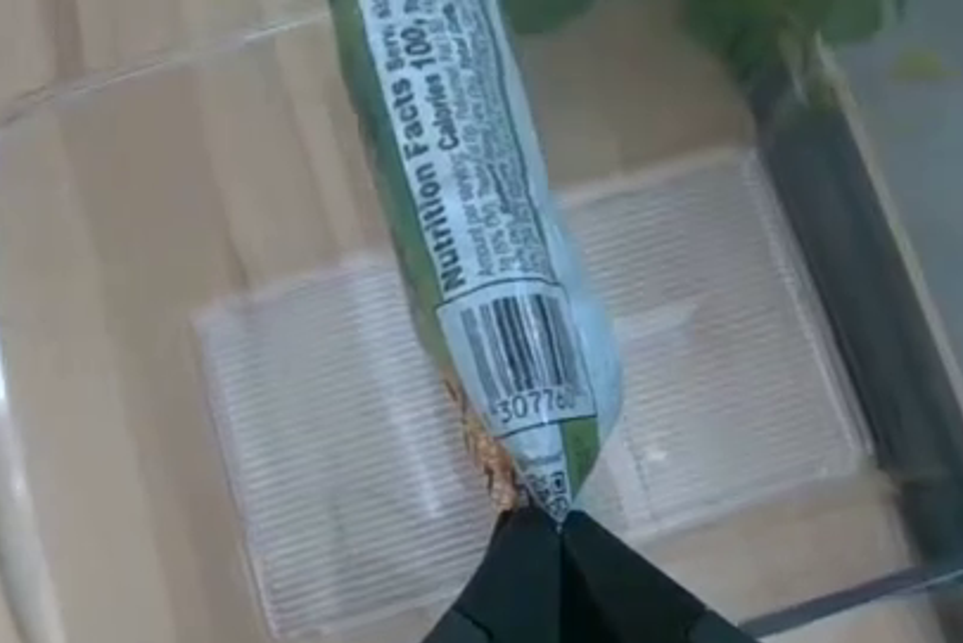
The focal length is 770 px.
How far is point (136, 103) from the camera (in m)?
0.28
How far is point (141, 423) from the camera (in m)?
0.26
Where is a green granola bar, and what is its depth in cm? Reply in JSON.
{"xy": [485, 262], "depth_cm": 10.6}
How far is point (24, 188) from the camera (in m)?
0.27
